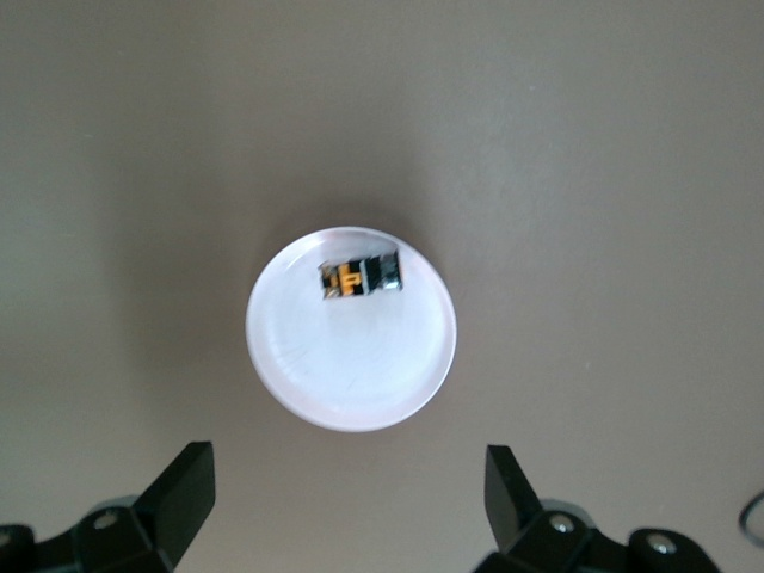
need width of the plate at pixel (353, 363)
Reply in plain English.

To fit around the plate at pixel (353, 363), the fingers should spread 7.2 in.

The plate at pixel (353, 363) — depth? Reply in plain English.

In camera coordinates, the plate at pixel (353, 363) has a depth of 16.4 in.

